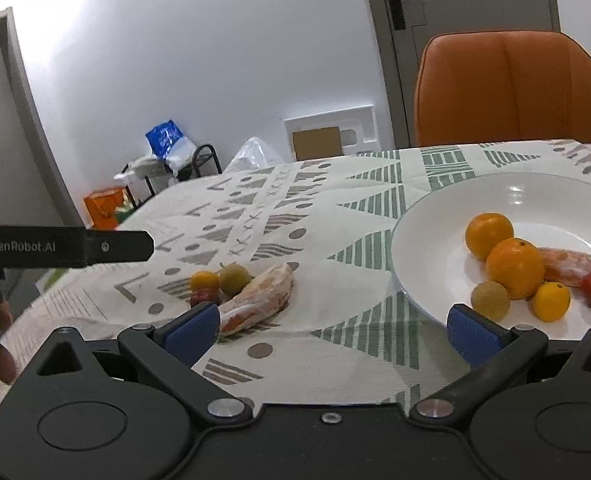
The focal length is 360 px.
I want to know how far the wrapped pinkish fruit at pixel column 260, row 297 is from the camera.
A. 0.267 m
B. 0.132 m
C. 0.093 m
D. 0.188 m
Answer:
A.
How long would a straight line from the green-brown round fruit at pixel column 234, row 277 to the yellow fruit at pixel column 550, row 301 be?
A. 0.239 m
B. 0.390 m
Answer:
A.
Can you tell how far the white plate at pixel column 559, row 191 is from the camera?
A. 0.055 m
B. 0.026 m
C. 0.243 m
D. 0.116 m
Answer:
C.
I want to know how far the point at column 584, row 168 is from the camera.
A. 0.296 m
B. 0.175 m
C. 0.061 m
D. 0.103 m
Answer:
A.
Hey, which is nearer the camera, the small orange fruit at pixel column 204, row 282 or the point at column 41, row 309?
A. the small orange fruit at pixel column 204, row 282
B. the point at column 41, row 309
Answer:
A.
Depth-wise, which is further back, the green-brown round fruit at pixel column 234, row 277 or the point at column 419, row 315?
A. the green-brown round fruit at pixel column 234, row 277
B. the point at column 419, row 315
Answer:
A.
